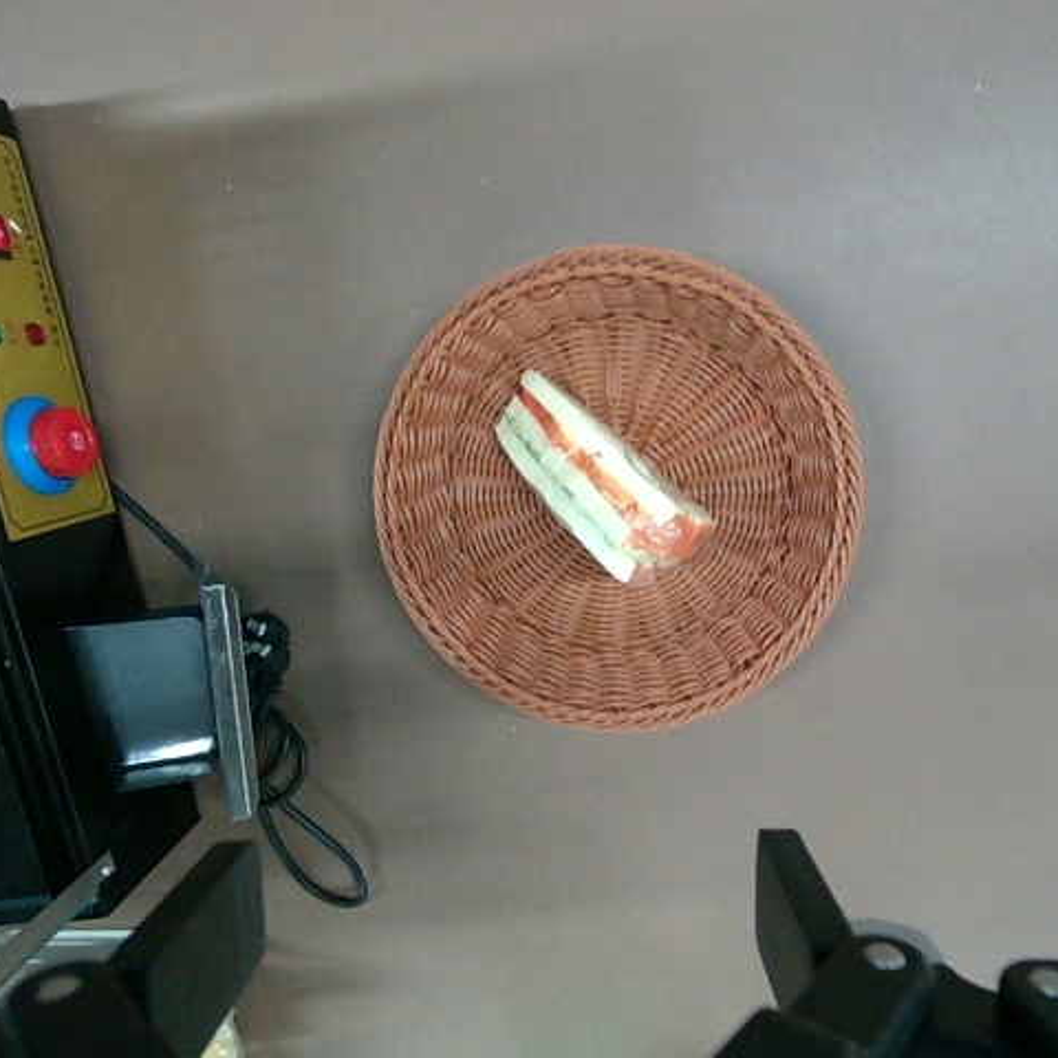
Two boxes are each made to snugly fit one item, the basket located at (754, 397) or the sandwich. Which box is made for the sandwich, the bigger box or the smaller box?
the smaller box

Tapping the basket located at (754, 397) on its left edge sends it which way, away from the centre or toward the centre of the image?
away from the centre

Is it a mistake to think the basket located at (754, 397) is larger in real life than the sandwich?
no

